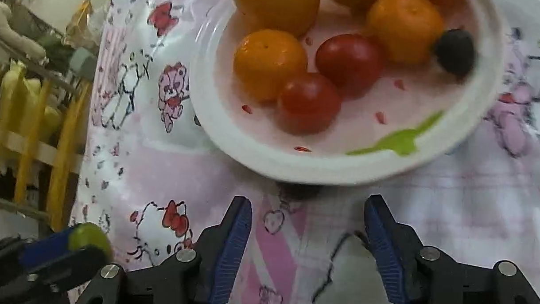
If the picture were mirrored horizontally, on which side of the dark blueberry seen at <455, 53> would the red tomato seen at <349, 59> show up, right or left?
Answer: right
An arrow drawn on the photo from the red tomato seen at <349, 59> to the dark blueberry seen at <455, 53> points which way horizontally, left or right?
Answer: right
